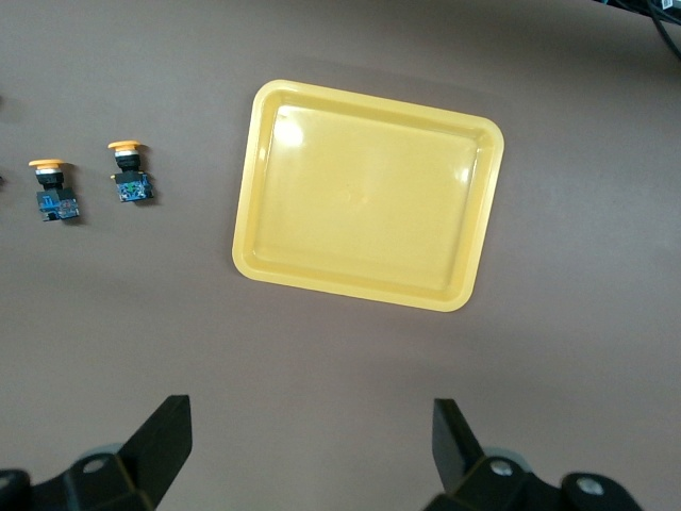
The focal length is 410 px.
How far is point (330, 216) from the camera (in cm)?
57.8
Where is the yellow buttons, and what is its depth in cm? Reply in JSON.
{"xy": [53, 191], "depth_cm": 54.0}
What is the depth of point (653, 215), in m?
0.582
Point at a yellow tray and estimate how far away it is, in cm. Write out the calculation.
Location: (372, 102)
Edges: (243, 175), (488, 218)
Apparent size = √((488 - 243)² + (218 - 175)²) = 249 px
Real size ≈ 33.3 cm
Distance = focal length × real size / apparent size = 410 × 33.3 / 249 = 54.8 cm
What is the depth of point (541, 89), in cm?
55.8
